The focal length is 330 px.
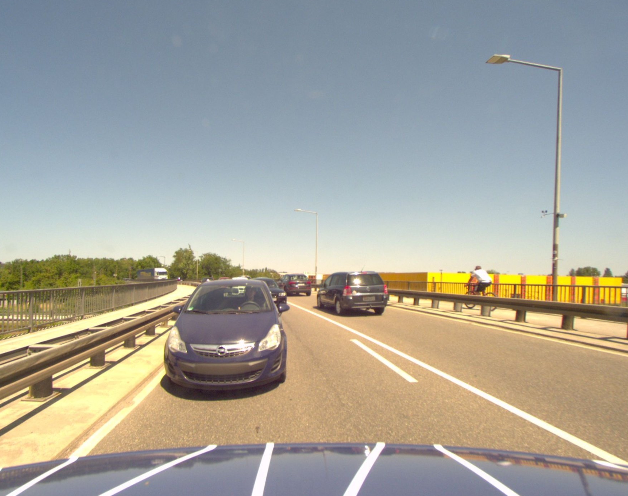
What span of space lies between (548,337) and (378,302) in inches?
170

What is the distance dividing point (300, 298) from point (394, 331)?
13.5 meters

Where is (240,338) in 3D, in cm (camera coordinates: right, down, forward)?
(-97, 118, 407)

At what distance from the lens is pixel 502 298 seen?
1245cm

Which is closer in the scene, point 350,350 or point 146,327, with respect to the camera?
point 146,327

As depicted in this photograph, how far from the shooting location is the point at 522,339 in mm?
8360

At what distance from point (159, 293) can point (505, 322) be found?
17.1 meters

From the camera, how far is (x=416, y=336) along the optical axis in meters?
8.84

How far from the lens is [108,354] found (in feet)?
14.1

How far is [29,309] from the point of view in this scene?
652cm

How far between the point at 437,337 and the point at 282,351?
556 centimetres

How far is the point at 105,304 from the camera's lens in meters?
10.4

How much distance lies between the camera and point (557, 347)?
755cm

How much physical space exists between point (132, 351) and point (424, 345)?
6335 millimetres

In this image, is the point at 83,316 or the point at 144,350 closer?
the point at 144,350

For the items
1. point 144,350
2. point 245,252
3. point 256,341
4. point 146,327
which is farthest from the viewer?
point 245,252

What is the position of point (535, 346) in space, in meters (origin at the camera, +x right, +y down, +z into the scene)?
(4.79, 2.19, 7.71)

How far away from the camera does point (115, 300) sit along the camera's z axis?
11.2 metres

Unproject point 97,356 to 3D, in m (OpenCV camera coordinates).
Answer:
(-2.98, 1.48, 4.03)

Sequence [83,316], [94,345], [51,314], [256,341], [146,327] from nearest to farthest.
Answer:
[256,341] < [94,345] < [146,327] < [51,314] < [83,316]

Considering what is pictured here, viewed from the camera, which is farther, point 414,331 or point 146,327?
point 414,331

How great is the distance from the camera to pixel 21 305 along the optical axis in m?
6.30

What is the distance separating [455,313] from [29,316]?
12.8m
